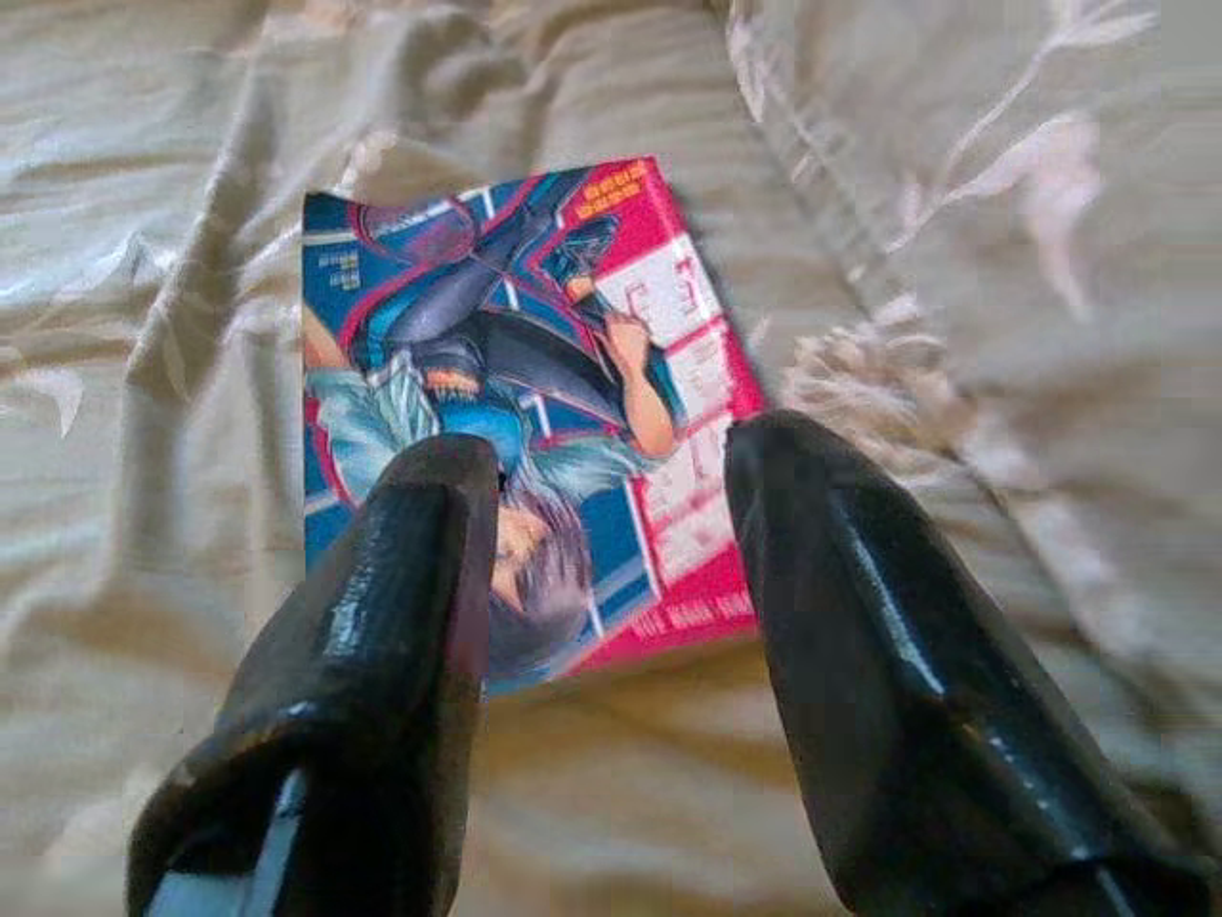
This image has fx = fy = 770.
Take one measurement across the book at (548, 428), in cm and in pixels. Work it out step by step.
Actual size ~ 14.7 cm
Edge pixels: (303, 455), (763, 405)
Apparent size = sqrt((763 - 303)**2 + (455 - 405)**2) = 463 px
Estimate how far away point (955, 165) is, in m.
0.23
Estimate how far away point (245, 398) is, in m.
0.28
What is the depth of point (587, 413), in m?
0.25
